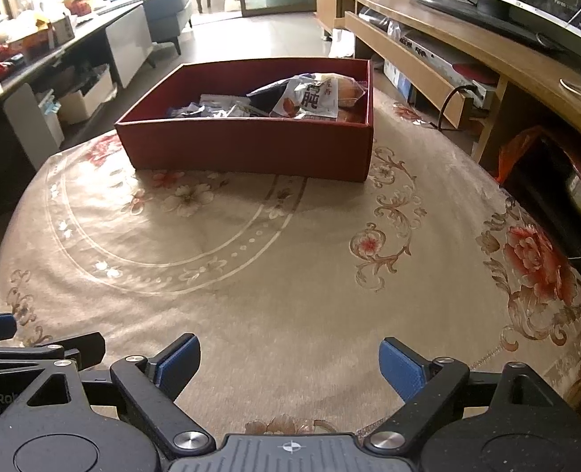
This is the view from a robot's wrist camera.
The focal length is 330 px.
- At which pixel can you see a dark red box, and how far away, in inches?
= (247, 146), 12.6 in
